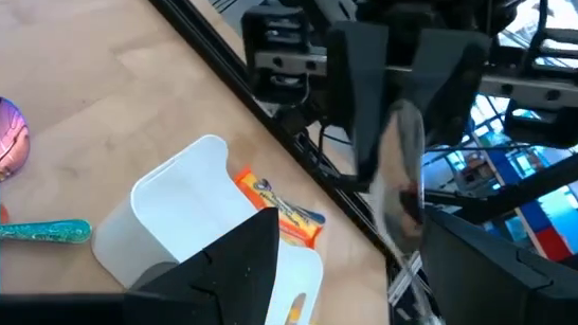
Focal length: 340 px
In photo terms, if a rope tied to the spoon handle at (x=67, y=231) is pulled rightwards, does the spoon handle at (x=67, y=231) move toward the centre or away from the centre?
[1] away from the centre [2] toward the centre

[2]

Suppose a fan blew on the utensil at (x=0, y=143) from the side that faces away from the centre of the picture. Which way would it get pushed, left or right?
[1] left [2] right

[2]

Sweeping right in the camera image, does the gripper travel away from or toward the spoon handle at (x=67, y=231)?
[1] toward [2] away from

[2]

